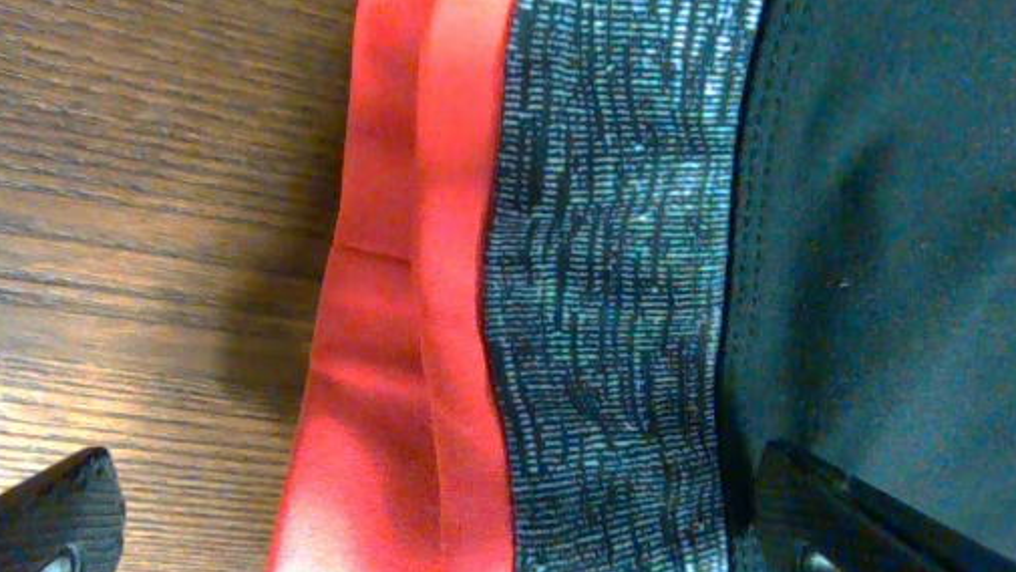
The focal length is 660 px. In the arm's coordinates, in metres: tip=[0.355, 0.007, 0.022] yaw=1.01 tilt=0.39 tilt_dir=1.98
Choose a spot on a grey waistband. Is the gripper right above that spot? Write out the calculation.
Grey waistband: pixel (622, 248)
Spot straight below the gripper: (424, 452)
Error right in the image ≈ 0.035 m
Error up in the image ≈ 0.033 m
Image right, in the arm's axes = (cos(yaw), sin(yaw)) = (cos(1.01), sin(1.01)) = (0.532, 0.847)
Image up, in the arm's axes = (-sin(yaw), cos(yaw)) = (-0.847, 0.532)
Move = error right × image right + error up × image up = 0.035 × (0.532, 0.847) + 0.033 × (-0.847, 0.532) = (-0.009, 0.047) m
Goal = tip + move = (0.355, 0.007) + (-0.009, 0.047) = (0.346, 0.054) m
Length of the move = √((-0.009)² + 0.047²) = 0.048 m
Lined up (within 0.02 m)? 0.048 ≥ 0.02, so no
